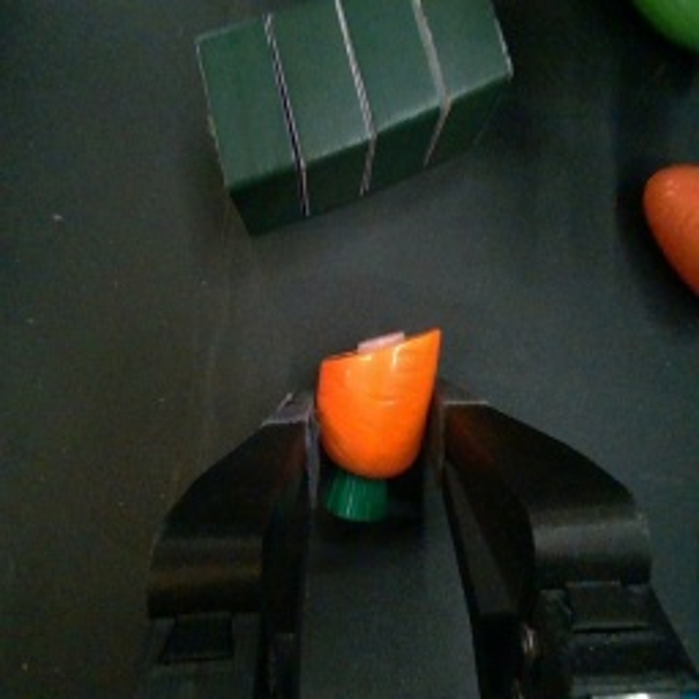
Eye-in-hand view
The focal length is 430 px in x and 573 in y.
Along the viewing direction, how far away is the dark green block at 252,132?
13.0 cm
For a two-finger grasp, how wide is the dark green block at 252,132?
2.2 cm
